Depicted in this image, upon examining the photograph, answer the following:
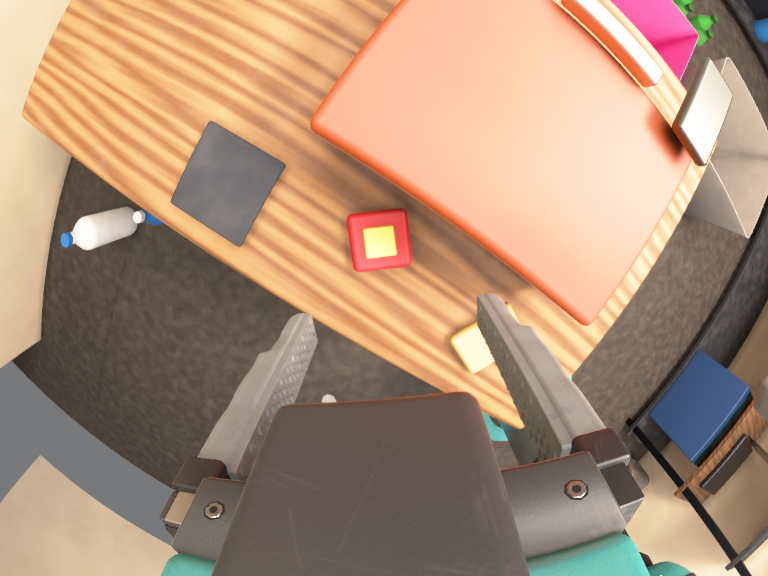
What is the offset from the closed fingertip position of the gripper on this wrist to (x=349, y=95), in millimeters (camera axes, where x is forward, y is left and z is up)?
(33, 28, 141)

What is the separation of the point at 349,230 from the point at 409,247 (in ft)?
0.20

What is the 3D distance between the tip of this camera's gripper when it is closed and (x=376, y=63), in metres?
0.17

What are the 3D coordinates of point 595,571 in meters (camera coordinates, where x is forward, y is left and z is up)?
(0.031, -0.031, -0.041)

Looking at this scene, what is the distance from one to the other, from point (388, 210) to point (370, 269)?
61mm

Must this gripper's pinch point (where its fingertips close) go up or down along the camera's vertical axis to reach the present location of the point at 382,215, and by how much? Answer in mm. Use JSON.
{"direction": "up", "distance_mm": 85}

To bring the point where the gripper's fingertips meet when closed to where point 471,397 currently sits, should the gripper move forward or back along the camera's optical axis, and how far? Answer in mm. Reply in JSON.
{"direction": "back", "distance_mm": 121}

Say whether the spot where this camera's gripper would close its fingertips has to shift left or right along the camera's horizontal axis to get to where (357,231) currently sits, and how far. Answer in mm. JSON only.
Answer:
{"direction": "left", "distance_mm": 31}

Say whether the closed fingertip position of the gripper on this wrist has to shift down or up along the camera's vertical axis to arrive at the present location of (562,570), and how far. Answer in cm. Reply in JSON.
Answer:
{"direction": "down", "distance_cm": 2.6}

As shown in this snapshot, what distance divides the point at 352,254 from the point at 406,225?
0.197 ft

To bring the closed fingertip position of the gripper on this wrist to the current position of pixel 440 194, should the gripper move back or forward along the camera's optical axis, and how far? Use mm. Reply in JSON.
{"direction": "forward", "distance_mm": 56}

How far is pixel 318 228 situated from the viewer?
1.116 feet

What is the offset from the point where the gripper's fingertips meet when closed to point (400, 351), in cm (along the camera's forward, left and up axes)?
(22.0, -1.3, -5.7)

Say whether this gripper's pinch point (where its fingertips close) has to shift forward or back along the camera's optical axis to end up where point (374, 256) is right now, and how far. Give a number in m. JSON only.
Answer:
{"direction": "forward", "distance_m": 0.166}

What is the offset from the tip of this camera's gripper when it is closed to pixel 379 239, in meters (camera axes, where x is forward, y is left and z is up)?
(0.161, 0.010, 0.062)

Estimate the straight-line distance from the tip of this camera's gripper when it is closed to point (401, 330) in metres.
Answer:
0.21

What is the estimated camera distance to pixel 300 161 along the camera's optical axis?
1.042 ft

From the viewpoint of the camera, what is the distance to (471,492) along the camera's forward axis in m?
0.03

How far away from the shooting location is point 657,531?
1151mm

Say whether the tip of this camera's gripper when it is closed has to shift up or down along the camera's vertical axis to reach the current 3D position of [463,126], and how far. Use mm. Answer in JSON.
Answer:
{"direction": "up", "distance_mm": 123}
